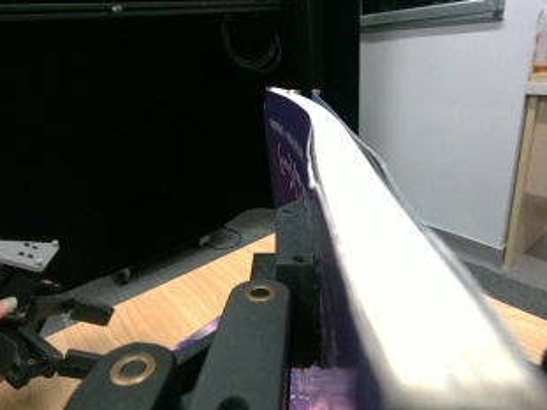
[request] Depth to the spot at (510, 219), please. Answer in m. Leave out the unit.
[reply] 1.408
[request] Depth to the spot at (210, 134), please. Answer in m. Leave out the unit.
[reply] 1.568
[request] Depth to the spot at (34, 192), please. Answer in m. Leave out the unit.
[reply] 1.230
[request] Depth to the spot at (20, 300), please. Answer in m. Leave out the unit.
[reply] 0.335
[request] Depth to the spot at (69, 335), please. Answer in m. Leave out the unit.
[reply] 0.481
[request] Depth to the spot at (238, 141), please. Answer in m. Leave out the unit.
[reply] 1.663
